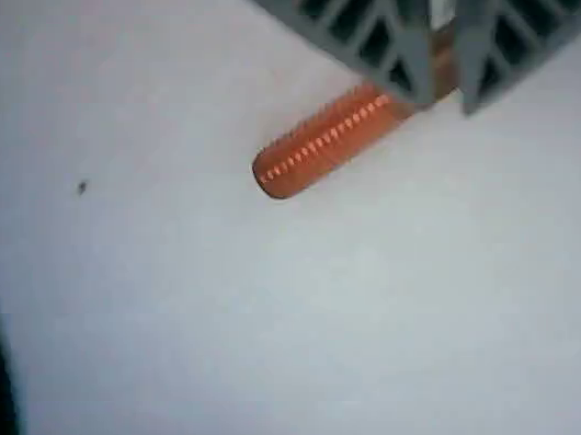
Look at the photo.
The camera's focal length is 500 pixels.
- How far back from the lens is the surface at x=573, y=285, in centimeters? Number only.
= 18.2
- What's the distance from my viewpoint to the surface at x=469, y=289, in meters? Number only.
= 0.180
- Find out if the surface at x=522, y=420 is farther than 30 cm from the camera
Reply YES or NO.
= NO
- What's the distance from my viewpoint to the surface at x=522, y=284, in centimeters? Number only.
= 18.1
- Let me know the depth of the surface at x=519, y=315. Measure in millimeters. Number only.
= 177
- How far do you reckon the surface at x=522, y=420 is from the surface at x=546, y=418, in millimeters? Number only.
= 8
